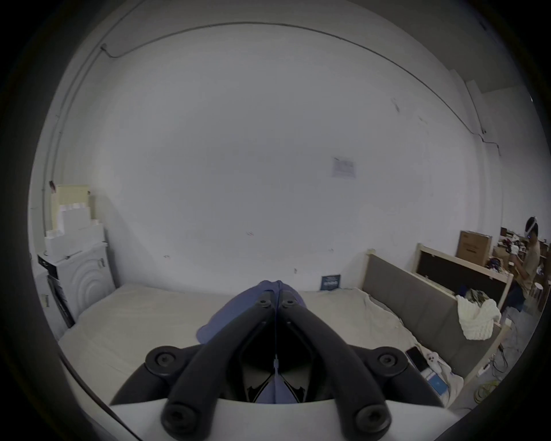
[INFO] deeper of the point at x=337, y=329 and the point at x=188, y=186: the point at x=188, y=186
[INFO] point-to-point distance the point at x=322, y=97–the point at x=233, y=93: 0.685 m
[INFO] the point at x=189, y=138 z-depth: 0.938 m
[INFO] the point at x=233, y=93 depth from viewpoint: 0.926 m
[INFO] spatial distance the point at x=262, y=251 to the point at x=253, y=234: 0.135 m
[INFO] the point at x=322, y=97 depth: 1.006 m
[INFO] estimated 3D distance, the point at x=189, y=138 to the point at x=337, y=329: 1.523 m
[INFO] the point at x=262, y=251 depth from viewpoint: 1.111 m
